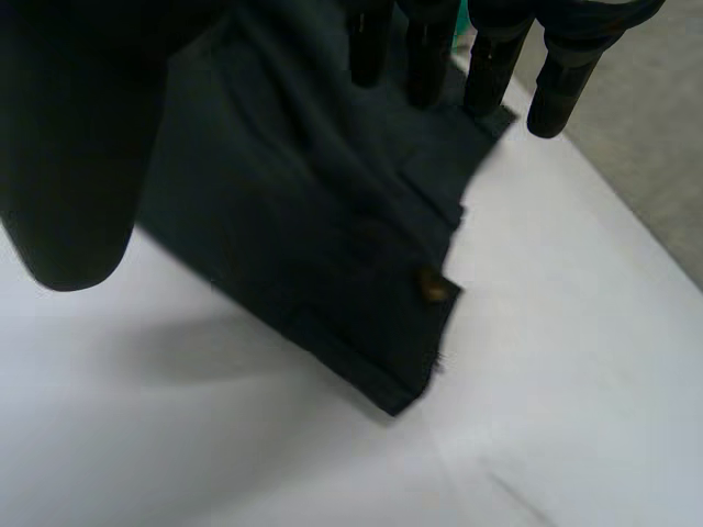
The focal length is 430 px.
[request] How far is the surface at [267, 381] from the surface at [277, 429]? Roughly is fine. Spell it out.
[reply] three centimetres
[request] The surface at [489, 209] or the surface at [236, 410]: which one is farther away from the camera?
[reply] the surface at [489, 209]
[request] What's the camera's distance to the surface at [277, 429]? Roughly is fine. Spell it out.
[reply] twenty-five centimetres
